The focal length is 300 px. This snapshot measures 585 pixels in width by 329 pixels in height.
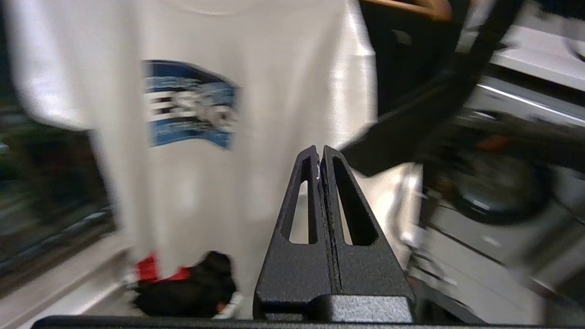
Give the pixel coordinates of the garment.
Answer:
[256,91]

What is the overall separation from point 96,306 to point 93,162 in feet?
1.951

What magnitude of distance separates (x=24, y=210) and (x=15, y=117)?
29.1 centimetres

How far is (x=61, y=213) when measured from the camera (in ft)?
3.106

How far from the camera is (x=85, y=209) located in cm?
100.9

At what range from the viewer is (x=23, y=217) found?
86.1cm

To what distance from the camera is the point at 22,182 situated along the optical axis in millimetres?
810

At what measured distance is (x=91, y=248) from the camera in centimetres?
106.4

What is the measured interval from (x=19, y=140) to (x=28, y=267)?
439mm

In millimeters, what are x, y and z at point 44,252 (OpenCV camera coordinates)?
(-812, 277, 958)

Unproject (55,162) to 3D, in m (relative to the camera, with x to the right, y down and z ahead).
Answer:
(-0.695, -0.016, 0.859)

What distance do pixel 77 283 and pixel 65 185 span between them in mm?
346

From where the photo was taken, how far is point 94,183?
0.980 meters

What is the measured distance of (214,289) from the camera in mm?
1004

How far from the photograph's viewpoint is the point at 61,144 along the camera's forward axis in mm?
848
